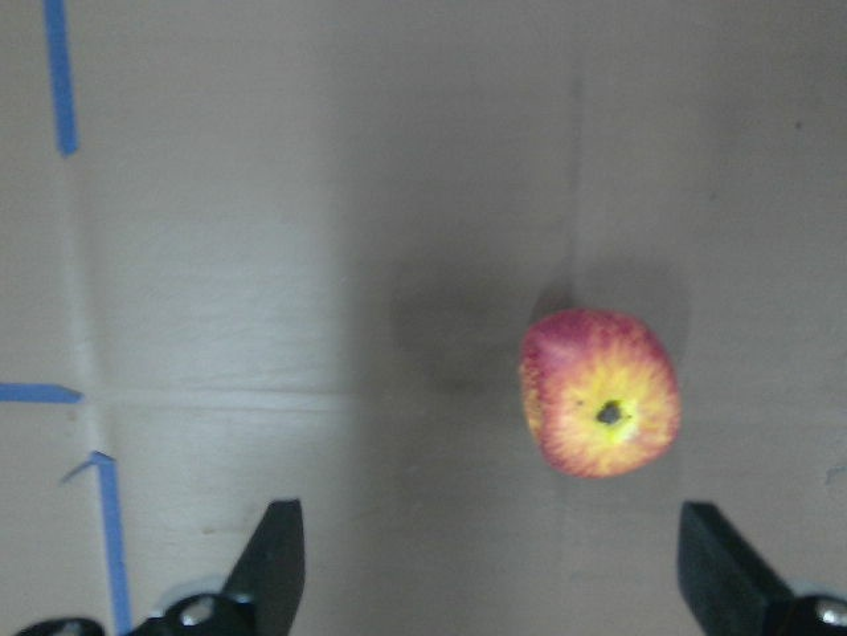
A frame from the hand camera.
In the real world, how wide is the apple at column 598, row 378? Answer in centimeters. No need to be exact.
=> 6
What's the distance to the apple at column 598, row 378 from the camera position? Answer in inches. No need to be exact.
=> 9
